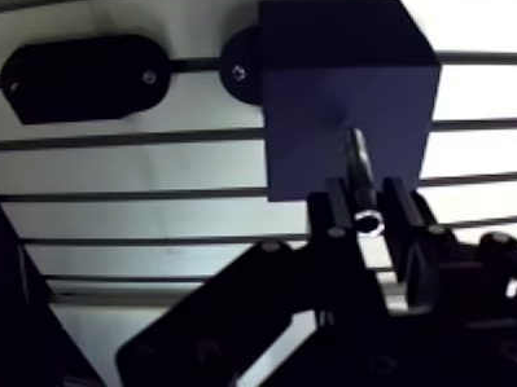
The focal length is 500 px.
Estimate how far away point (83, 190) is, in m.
0.330
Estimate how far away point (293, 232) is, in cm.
36.3
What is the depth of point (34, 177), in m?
0.321
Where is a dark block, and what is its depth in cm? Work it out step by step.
Pixel: (350, 62)
Edges: (263, 101), (434, 94)
Apparent size = sqrt((434 - 263)^2 + (101 - 94)^2) = 171 px
Real size ≈ 7.2 cm
Depth = focal length * real size / apparent size = 500 * 7.2 / 171 = 21.1 cm
